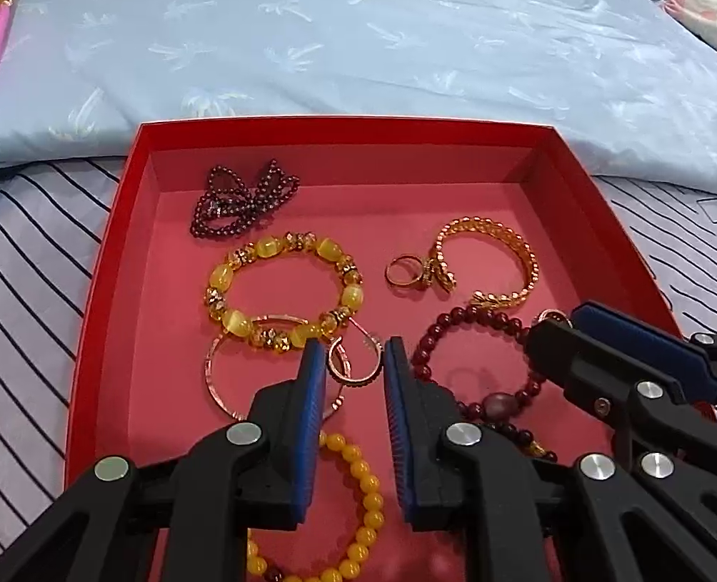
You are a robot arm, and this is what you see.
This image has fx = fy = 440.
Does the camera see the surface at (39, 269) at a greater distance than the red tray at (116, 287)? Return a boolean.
True
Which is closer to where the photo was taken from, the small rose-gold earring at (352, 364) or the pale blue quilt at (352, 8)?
The small rose-gold earring.
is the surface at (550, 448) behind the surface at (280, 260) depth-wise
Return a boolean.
False
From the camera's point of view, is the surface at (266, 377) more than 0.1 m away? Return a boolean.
True
